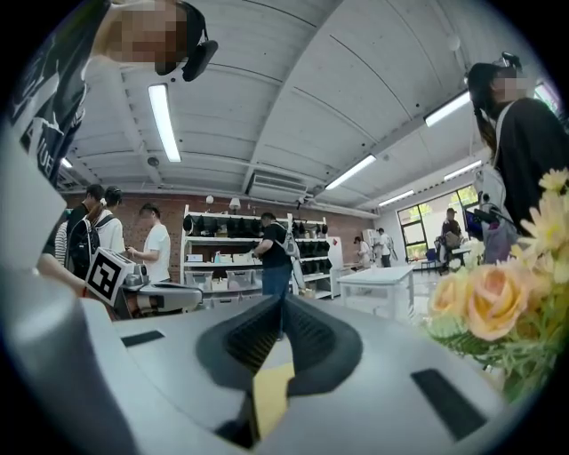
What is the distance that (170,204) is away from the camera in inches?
93.27

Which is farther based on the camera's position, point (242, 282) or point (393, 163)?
point (393, 163)

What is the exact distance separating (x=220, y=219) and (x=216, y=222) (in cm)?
9.8

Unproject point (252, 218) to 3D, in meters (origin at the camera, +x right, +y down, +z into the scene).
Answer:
(-0.662, -0.208, 2.527)

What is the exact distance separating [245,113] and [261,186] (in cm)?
148.2

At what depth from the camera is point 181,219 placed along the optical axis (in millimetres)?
2440

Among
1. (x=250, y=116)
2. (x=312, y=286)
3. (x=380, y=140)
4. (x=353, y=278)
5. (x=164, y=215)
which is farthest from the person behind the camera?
(x=312, y=286)

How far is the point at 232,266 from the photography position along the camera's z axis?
2.41 meters

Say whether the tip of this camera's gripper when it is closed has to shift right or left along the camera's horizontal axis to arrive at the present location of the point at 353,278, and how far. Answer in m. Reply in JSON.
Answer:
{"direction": "right", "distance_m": 0.671}

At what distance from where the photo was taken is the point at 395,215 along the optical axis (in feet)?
15.09

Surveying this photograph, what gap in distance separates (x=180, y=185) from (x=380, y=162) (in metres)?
4.64

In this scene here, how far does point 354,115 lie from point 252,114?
1496 mm

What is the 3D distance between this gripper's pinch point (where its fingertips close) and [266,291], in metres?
1.66

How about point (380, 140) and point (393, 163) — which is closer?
point (380, 140)

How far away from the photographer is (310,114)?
1.55 meters

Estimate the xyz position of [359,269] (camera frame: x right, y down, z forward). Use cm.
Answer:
(215.3, 121.4, 359.5)

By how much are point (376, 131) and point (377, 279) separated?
7.789 feet

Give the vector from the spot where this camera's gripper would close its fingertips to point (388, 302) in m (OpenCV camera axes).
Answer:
(0.807, 0.527, 0.713)

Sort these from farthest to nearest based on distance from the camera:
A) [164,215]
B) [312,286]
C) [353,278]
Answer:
[312,286]
[164,215]
[353,278]

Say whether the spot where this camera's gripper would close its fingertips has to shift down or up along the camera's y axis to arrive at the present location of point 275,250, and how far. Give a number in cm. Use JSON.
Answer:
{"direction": "down", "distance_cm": 22.2}

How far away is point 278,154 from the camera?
7.629ft

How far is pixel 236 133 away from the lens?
5.836 feet

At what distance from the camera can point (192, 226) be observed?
6.672ft

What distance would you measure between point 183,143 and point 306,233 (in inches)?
118.73

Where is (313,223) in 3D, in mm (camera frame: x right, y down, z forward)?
(616, -127, 3091)

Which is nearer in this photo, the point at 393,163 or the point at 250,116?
the point at 250,116

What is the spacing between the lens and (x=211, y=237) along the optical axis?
209.3cm
